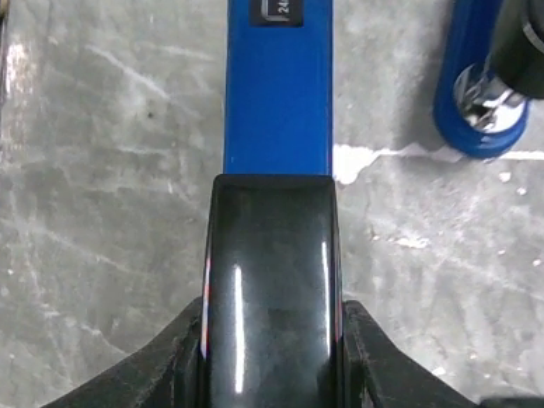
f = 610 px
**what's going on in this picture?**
a long blue object with a glossy black end sits between dark gripper fingers over a worn grey surface, with another blue item with a metal plate at the top right.

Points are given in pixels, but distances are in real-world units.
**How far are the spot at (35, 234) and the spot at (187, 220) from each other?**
0.054 m

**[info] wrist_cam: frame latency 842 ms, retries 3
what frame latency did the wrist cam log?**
the wrist cam logged a frame latency of 842 ms.

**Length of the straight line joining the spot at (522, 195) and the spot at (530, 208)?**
0.006 m

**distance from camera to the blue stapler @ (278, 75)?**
0.140 m

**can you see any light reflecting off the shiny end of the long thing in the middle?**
yes, there are bright streaks on it.

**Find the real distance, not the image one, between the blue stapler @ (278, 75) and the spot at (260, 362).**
0.065 m

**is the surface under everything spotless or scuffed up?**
it's scuffed up, with pale streaks and marks all over it.

